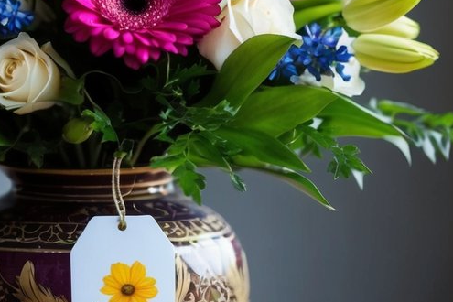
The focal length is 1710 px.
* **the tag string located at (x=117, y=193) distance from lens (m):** 0.933
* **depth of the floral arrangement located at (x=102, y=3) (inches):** 35.3
